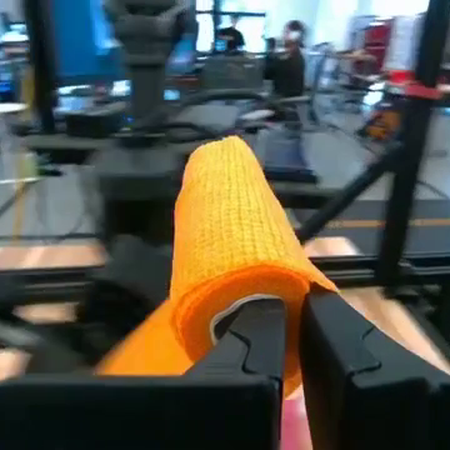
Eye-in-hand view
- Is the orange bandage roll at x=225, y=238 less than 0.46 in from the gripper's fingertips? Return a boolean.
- False
